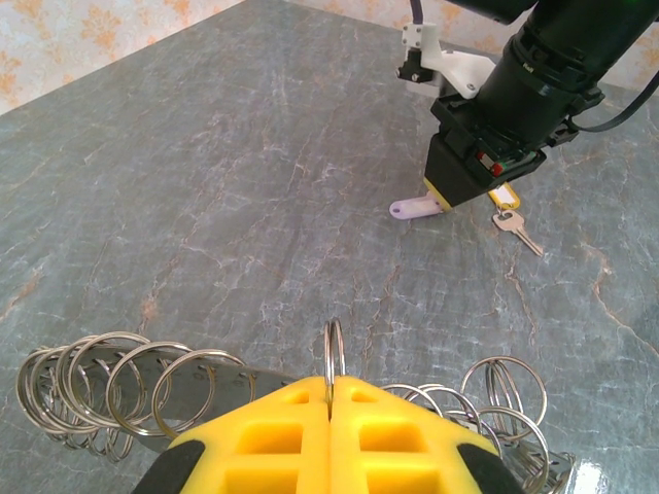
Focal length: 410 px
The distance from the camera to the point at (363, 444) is 2.8 in.
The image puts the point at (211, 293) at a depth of 12.1 in.
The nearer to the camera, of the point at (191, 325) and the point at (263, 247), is the point at (191, 325).
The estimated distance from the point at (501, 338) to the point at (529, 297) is 1.8 in.
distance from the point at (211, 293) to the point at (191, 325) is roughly 1.1 in
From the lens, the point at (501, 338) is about 11.3 in away.
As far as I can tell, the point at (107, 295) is 12.0 in from the camera.
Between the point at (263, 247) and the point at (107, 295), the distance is 4.9 in.
